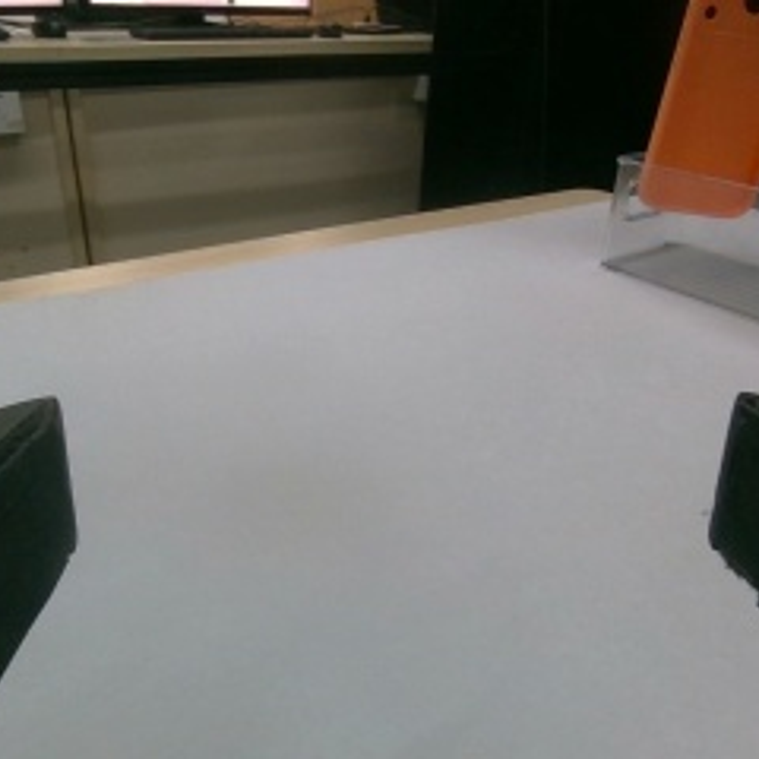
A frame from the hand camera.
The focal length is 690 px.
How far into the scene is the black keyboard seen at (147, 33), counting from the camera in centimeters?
157.1
